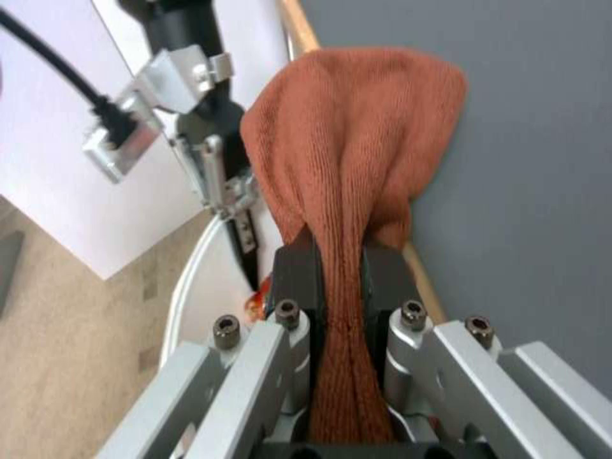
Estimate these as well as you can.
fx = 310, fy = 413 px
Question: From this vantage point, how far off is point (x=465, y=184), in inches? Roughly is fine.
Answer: 6

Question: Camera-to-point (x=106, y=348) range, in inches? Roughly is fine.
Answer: 52

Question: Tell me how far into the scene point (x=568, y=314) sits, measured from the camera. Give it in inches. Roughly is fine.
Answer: 5

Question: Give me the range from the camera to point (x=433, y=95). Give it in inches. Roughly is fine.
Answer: 6

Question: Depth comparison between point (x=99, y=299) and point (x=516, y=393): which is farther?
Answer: point (x=99, y=299)

